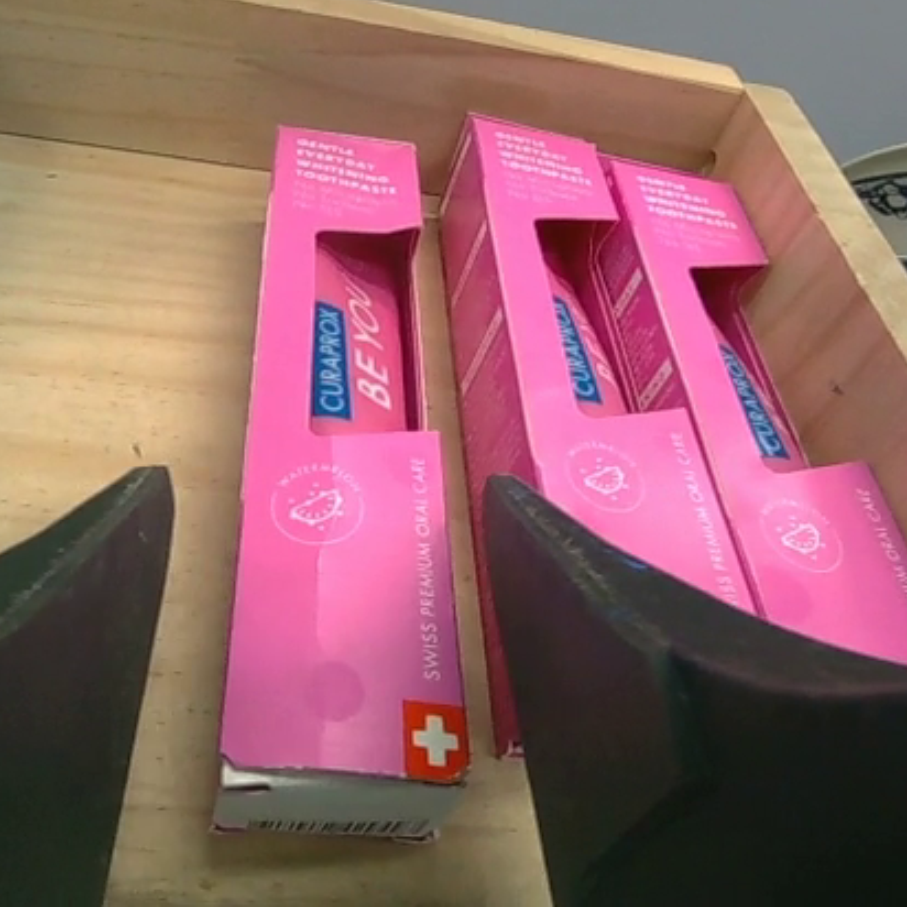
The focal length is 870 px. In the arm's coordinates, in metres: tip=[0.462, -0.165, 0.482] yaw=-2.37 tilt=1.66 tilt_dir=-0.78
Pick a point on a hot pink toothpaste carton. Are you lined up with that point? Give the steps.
Hot pink toothpaste carton: at (342, 698)
Where the gripper would land if lowered straight down: (324, 491)
Gap right in the picture ≈ 0.003 m
Gap up in the picture ≈ -0.037 m
Picture right, in the arm's axes = (cos(yaw), sin(yaw)) = (cos(-2.37), sin(-2.37)) = (-0.717, -0.697)
Picture up, in the arm's axes = (-sin(yaw), cos(yaw)) = (0.697, -0.717)
Move = gap right × picture right + gap up × picture up = 0.003 × (-0.717, -0.697) + (-0.037) × (0.697, -0.717) = (-0.028, 0.024) m
New position = tip + move = (0.462, -0.165) + (-0.028, 0.024) = (0.434, -0.141) m
Distance to move = √((-0.028)² + 0.024²) = 0.037 m
Lined up (within 0.02 m)? 0.037 ≥ 0.02, so no
